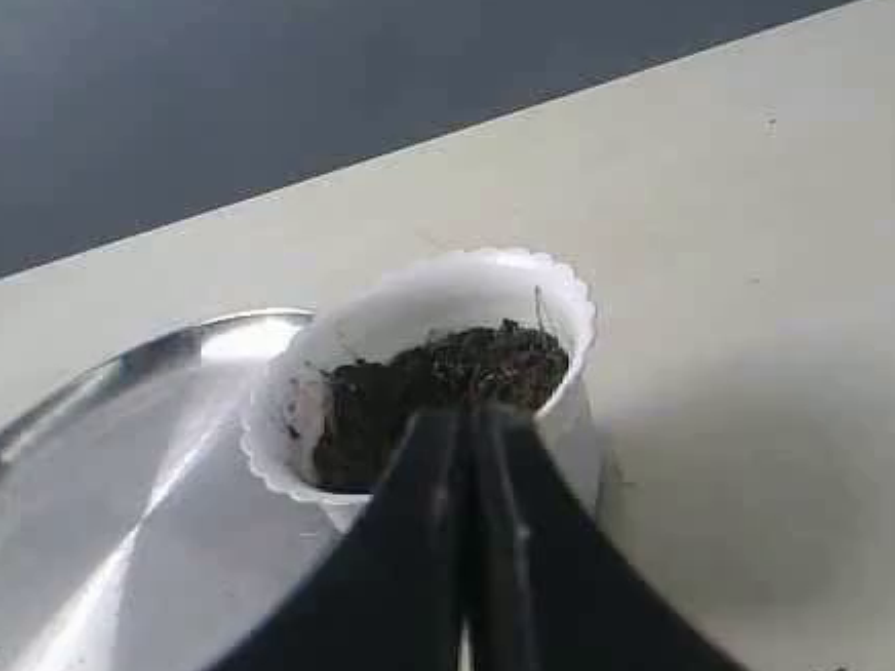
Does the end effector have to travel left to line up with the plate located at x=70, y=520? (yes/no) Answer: Yes.
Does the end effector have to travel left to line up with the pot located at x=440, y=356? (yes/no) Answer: Yes.
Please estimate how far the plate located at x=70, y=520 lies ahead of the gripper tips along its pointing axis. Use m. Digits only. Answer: 0.299
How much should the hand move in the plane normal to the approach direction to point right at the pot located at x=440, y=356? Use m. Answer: left by 0.011, down by 0.115
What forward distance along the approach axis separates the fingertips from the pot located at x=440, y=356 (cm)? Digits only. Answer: 24.1
